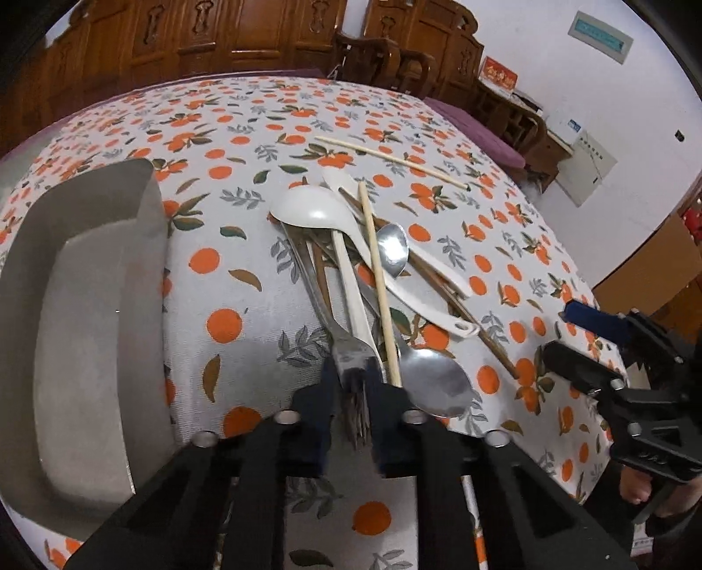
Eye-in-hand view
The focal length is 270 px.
Determine whether the point at (363, 165) or the point at (485, 352) is closer to the camera.
A: the point at (363, 165)
B: the point at (485, 352)
B

The point at (399, 526) is how far from the point at (403, 489)?
A: 4.1 centimetres
B: 2.3 centimetres
B

How far is the point at (485, 352) to the point at (439, 126)?
A: 27.1 centimetres
B: 47.1 centimetres
B

How much distance separates the camera from the point at (331, 332)?
A: 15.2 centimetres
B: 27.8 centimetres
A

Now find how far the point at (363, 165) is from the point at (342, 341).
A: 10.6 centimetres
B: 20.6 centimetres
B

Work out how far the point at (403, 489) is from the camera's viewpoint.
A: 18.9 centimetres
B: 11.6 centimetres
B

Work out how far the point at (342, 341) is from the camera's viewpoint.
A: 13.8 centimetres
B: 8.4 centimetres
A

